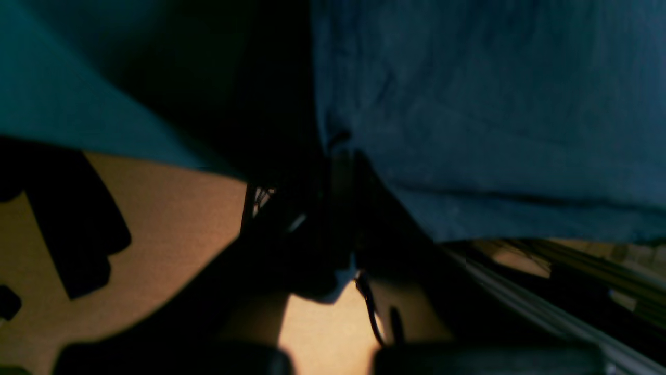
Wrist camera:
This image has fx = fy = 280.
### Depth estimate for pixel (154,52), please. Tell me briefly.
Measured from the camera, pixel (154,52) is 10 cm away.

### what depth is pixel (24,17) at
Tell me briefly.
From the lens, pixel (24,17) is about 9 cm away.

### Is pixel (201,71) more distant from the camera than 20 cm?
No.

